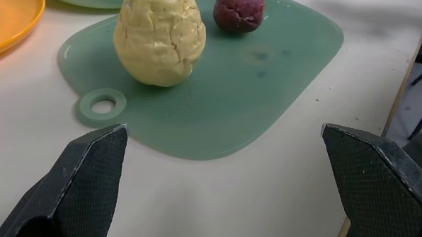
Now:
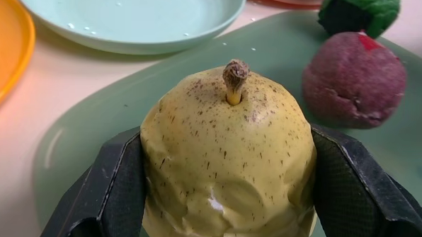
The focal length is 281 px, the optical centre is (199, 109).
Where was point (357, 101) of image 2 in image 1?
[237, 9]
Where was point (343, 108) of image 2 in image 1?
[231, 15]
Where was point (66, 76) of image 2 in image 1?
[67, 21]
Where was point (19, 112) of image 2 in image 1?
[43, 37]
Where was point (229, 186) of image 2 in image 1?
[154, 8]
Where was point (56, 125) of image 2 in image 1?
[67, 41]
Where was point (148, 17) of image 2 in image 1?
out of view
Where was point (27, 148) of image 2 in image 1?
[52, 51]
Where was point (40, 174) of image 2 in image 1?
[63, 60]
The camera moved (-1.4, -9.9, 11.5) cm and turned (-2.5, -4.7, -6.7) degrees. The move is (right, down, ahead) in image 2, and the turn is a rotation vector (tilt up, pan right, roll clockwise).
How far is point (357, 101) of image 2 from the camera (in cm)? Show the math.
Same point in image 1: (237, 9)
Lens distortion: small
Corrected for the turn = (237, 9) rotated by (2.5, 4.7, 6.7) degrees = (274, 0)
Disparity in y = 0 - 101 = -101 px
Pixels from centre = 0 - 109 = -109 px
Depth = (focal length × move down - pixels from centre × move ahead) / disparity = (281 × (-9.9) - (-109) × 11.5) / (-101) = (-2781.9 - (-1253.5)) / (-101) = -1528.4 / (-101) = 15.1 cm
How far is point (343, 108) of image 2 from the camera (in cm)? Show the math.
Same point in image 1: (231, 15)
Lens distortion: small
Corrected for the turn = (231, 15) rotated by (2.5, 4.7, 6.7) degrees = (267, 6)
Disparity in y = 6 - 108 = -102 px
Pixels from centre = 6 - 109 = -103 px
Depth = (focal length × move down - pixels from centre × move ahead) / disparity = (281 × (-9.9) - (-103) × 11.5) / (-102) = (-2781.9 - (-1184.5)) / (-102) = -1597.4 / (-102) = 15.7 cm
